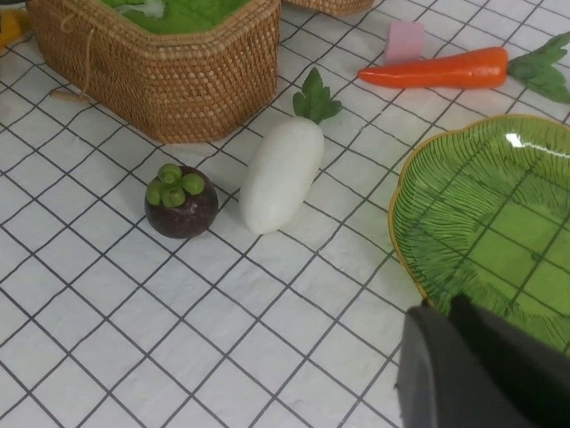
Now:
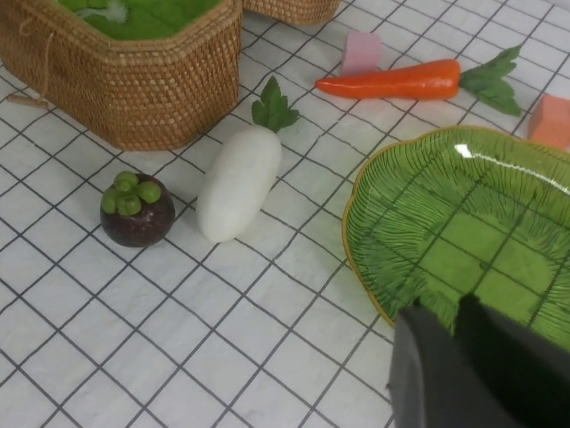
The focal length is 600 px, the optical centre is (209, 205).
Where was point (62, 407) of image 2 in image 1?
[112, 392]
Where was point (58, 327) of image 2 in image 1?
[106, 315]
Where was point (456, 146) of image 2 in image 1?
[505, 136]
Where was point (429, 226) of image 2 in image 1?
[478, 217]
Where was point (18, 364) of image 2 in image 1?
[69, 351]
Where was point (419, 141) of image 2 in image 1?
[466, 130]
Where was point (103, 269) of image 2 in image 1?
[149, 260]
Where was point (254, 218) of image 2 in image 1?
[298, 210]
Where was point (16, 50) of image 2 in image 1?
[61, 46]
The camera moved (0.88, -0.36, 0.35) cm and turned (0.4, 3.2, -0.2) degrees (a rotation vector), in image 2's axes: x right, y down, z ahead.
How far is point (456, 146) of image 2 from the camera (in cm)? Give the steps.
Match in image 1: (505, 136)
Lens distortion: small
With the camera's turn undone = (505, 136) rotated by (-0.4, -3.2, 0.2) degrees = (464, 143)
Disparity in x = 464 − 456 = 8 px, too small to triangulate
Depth ≈ 56.8 cm
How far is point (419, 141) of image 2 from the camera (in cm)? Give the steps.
Match in image 1: (466, 130)
Lens distortion: small
With the camera's turn undone = (466, 130) rotated by (-0.4, -3.2, 0.2) degrees = (427, 137)
Disparity in x = 427 − 419 = 8 px, too small to triangulate
Depth ≈ 56.8 cm
